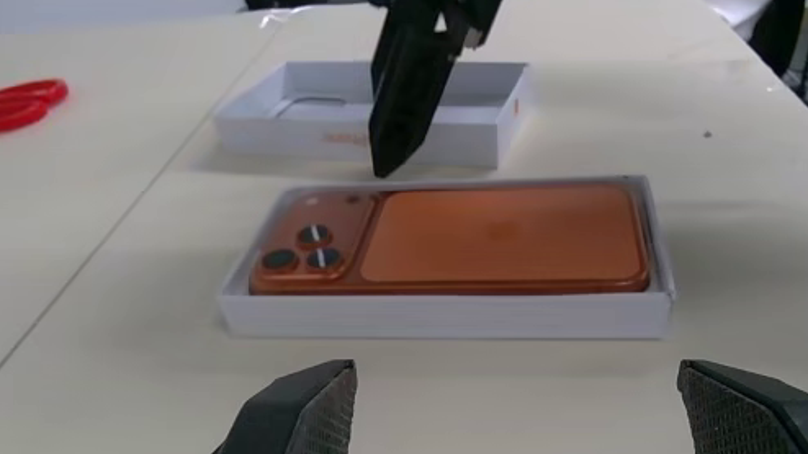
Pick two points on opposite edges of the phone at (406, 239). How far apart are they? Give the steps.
Physical size ≈ 15.4 cm
Endpoints: (266, 241), (644, 236)
Size in pixels = √((644 − 266)² + (241 − 236)²) = 378 px
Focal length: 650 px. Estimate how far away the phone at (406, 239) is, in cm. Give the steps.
Distance = focal length × physical size / size in pixels = 650 × 15.4 / 378 = 26.5 cm
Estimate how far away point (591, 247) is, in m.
0.249
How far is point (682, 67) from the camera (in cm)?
45.3
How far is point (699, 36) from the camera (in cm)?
50.5
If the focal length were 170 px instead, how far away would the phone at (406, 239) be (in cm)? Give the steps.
Distance = focal length × physical size / size in pixels = 170 × 15.4 / 378 = 6.9 cm
